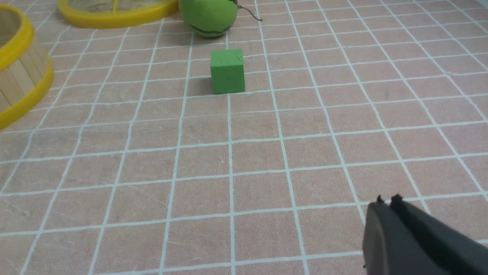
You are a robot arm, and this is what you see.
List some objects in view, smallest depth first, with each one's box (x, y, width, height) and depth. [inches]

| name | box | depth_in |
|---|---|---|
| green cube | [210, 49, 35, 45] | 14.4 |
| yellow round tray | [0, 5, 54, 125] | 14.6 |

